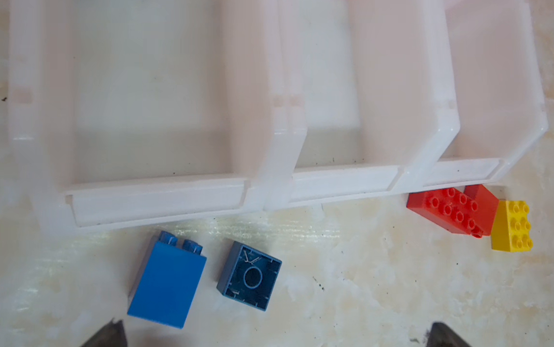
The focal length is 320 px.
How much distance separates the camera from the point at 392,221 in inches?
11.46

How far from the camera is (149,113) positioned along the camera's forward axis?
8.39 inches

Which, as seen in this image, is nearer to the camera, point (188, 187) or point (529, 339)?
point (188, 187)

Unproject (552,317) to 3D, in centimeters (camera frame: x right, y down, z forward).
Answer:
(30.6, 14.8, 36.9)

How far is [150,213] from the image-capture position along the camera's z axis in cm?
18.0

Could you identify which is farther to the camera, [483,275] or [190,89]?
[483,275]

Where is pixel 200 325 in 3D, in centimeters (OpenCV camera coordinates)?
(-5.1, 9.3, 22.0)

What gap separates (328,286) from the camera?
0.855 ft

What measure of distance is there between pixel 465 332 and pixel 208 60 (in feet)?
1.069

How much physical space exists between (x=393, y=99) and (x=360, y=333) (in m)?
0.176

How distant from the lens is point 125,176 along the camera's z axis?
0.205 metres

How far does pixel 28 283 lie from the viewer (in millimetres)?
185

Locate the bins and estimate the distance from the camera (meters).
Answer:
[149, 191], 0.172 meters

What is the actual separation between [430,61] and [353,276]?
0.164m

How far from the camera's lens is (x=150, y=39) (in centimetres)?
21.6

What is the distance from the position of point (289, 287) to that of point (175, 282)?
9.3 centimetres

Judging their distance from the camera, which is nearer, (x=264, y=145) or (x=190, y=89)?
(x=264, y=145)

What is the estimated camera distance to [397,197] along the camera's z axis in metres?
0.295
